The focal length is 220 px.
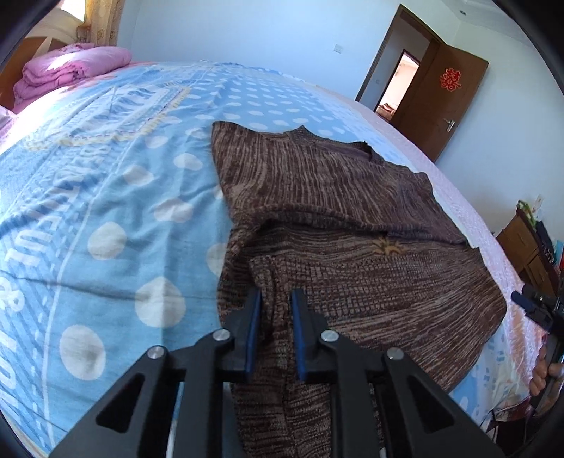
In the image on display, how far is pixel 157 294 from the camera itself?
105 mm

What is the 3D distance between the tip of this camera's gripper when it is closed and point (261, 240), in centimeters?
4.1

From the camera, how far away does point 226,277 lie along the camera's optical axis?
12.2cm

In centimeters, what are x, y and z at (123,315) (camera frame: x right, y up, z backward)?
(-8.1, -3.9, -8.9)

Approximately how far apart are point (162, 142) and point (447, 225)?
1.460 feet

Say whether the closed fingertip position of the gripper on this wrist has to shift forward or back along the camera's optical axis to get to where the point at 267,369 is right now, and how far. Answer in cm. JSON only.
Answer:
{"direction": "back", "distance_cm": 3.4}

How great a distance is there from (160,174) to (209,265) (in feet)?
0.347

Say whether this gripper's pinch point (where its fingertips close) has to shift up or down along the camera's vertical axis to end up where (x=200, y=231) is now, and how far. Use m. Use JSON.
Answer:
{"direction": "up", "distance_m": 0.041}

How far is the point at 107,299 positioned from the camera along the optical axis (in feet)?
0.292

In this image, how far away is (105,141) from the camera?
0.585ft

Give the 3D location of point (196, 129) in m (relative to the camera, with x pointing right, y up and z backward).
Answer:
(-0.105, 0.149, -0.246)

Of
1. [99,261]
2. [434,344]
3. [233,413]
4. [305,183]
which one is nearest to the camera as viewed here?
[233,413]

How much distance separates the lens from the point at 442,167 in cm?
182.2

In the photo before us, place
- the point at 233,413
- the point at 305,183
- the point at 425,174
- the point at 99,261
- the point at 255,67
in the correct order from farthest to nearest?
the point at 255,67 > the point at 425,174 > the point at 305,183 > the point at 99,261 > the point at 233,413

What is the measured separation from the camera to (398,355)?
0.061 m

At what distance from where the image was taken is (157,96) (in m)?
0.301

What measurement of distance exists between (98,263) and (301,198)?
175 mm

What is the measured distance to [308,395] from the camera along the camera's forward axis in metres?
0.093

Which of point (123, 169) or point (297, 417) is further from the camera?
point (123, 169)

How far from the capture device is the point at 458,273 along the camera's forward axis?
208mm

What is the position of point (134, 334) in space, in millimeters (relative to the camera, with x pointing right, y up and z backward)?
(-72, -48, -85)

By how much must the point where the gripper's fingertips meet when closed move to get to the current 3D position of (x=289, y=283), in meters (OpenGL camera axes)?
(0.009, 0.009, -0.002)

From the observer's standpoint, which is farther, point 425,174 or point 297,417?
point 425,174

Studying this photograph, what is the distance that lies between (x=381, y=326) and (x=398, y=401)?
0.329 feet

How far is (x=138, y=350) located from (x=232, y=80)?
682 millimetres
